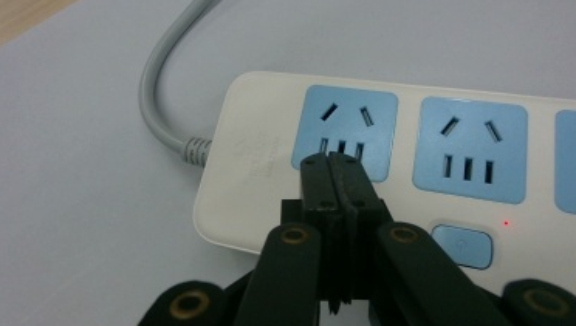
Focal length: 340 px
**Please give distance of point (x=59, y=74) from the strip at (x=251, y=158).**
about 15.1 cm

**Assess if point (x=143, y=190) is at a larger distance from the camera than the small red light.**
yes

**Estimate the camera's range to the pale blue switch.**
about 10.2 cm

